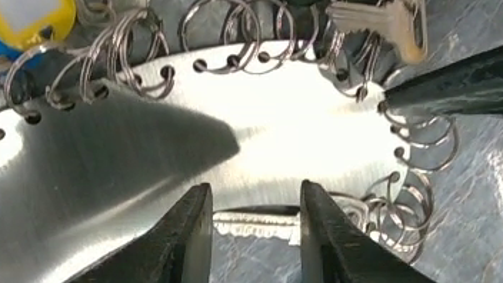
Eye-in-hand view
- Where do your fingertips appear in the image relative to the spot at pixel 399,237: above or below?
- Above.
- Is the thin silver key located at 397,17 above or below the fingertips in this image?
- Above.
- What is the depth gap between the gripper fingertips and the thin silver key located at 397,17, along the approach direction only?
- ~5.7 cm.
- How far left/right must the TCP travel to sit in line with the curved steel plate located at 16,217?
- Left: 6.7 cm.
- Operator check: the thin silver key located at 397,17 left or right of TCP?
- Right.
